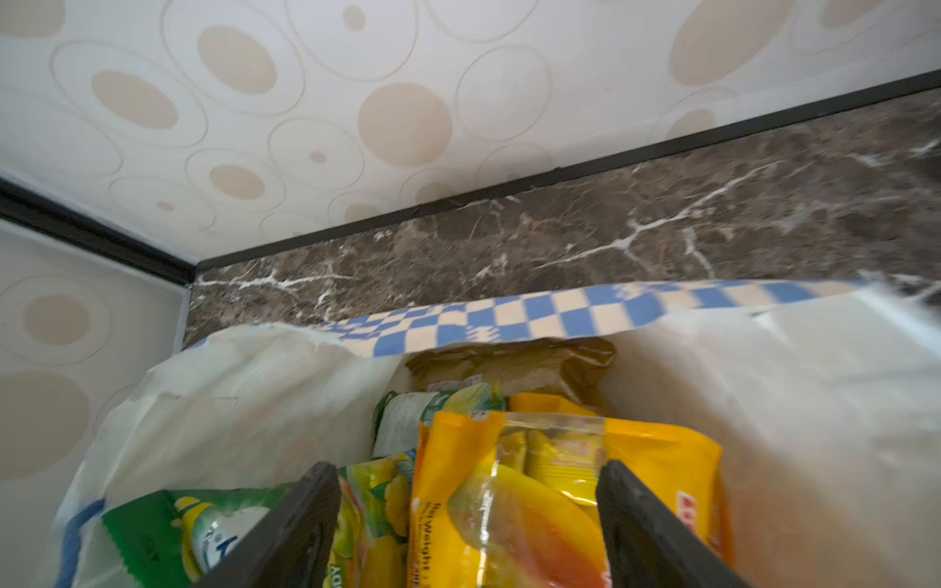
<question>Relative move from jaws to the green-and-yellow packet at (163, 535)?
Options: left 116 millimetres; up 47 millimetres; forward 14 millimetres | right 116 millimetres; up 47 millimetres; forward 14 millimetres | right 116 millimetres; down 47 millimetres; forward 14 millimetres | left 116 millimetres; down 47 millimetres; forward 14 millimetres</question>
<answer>left 116 millimetres; down 47 millimetres; forward 14 millimetres</answer>
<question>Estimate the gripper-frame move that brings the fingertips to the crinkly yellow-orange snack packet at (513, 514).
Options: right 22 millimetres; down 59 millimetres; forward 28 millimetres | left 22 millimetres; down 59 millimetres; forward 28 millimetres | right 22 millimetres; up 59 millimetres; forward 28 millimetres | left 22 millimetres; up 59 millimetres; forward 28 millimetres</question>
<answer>right 22 millimetres; down 59 millimetres; forward 28 millimetres</answer>
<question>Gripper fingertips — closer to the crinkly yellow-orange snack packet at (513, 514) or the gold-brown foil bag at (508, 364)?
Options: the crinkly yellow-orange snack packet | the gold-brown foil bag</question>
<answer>the crinkly yellow-orange snack packet</answer>
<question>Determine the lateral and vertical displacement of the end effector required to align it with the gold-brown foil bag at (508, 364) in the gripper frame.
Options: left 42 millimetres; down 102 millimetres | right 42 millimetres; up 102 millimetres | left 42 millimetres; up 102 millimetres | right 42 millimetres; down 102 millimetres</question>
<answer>right 42 millimetres; down 102 millimetres</answer>
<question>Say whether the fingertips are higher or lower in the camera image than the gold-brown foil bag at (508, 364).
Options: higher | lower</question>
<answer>lower</answer>
